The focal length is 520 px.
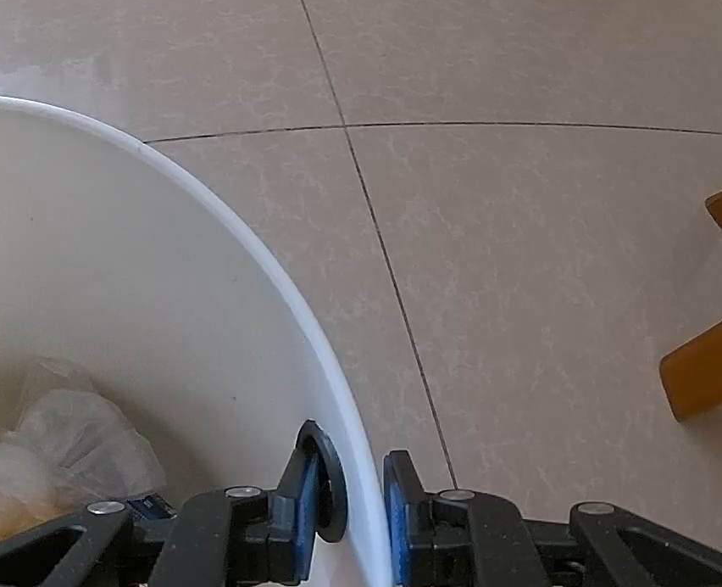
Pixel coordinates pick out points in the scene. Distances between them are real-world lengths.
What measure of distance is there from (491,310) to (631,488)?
0.665 feet

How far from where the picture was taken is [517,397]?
41.5 centimetres

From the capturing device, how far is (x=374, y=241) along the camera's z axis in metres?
0.439

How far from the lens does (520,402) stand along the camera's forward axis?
0.414m

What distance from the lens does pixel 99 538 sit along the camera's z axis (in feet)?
0.269

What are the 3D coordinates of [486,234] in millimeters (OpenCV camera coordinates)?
(110, -51, 464)

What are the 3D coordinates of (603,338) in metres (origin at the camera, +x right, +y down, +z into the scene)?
(0.218, 0.040, 0.452)

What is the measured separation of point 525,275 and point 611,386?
12.6 cm

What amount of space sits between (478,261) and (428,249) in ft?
0.147

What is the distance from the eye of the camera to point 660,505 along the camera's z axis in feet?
1.334

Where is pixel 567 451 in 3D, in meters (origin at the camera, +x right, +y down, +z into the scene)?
(0.169, 0.129, 0.408)

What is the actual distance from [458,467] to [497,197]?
24.4 cm

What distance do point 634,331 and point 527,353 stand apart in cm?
12.4

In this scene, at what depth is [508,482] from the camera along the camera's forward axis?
389 millimetres

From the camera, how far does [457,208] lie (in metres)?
0.468

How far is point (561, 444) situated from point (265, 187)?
0.321 meters

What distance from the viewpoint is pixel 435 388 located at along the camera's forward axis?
0.404 m

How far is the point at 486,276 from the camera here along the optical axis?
0.448 meters
